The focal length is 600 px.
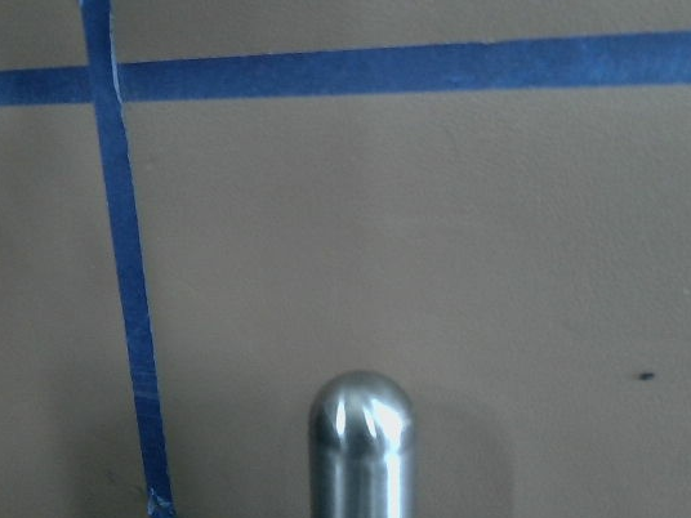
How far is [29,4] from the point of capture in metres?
0.161

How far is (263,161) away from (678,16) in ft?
0.307

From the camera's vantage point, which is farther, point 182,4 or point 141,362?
point 141,362

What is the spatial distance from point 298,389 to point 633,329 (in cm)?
8.6

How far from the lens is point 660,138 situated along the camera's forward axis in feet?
0.405

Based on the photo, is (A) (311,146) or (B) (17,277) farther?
(B) (17,277)

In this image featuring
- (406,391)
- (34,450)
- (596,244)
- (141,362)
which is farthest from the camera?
(34,450)

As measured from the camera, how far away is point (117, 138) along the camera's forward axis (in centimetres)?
16.3

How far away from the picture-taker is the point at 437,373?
151 mm

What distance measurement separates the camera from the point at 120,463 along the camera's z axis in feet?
0.643

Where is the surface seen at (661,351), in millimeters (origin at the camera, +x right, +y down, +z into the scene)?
(69, 20, 133)

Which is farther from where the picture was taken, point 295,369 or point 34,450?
point 34,450

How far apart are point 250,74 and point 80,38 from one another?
51mm

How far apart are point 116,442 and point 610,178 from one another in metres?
0.166

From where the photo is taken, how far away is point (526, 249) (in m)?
0.137

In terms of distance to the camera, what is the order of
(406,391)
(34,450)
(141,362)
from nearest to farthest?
1. (406,391)
2. (141,362)
3. (34,450)

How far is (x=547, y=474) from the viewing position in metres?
0.148

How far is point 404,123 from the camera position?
13.8 cm

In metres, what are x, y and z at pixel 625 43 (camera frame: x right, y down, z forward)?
(0.055, -0.043, 0.121)

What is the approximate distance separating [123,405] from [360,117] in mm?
119

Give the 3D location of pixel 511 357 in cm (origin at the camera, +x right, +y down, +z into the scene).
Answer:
(3.9, 2.3, 14.4)

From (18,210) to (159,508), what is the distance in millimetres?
107

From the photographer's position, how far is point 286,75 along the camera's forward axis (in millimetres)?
144
